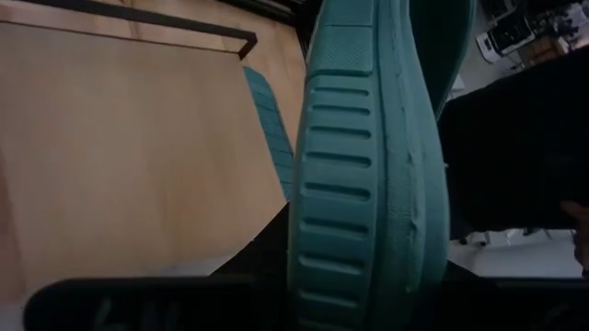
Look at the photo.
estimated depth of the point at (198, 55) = 28.5 cm
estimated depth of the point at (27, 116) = 18.8 cm
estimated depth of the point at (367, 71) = 6.7 cm
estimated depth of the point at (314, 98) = 6.6 cm
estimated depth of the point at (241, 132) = 28.9 cm
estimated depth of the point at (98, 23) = 35.2 cm
